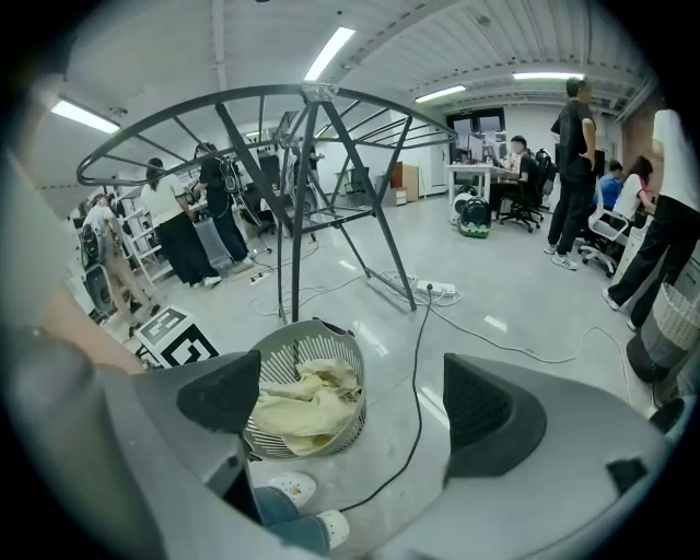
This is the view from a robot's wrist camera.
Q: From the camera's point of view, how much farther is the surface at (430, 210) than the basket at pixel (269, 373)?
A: 2.45 m.
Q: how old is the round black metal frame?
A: can't tell from the photo
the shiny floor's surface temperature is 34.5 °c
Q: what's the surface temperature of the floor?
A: the floor's surface temperature is 34.5 °c.
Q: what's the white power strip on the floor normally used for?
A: plugging in electrical devices
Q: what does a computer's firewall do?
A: it filters network traffic to block unwanted connections.
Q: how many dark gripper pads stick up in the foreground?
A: two
